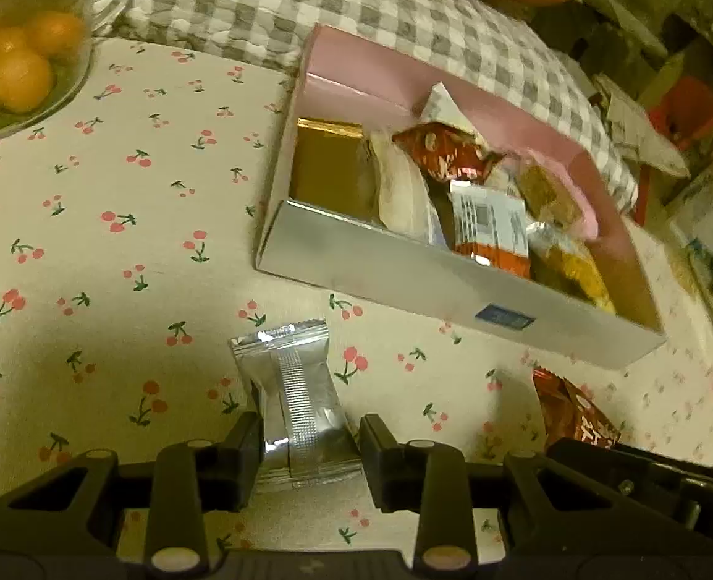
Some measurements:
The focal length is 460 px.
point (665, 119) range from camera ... 119 centimeters
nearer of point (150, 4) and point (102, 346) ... Point (102, 346)
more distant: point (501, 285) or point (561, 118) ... Point (561, 118)
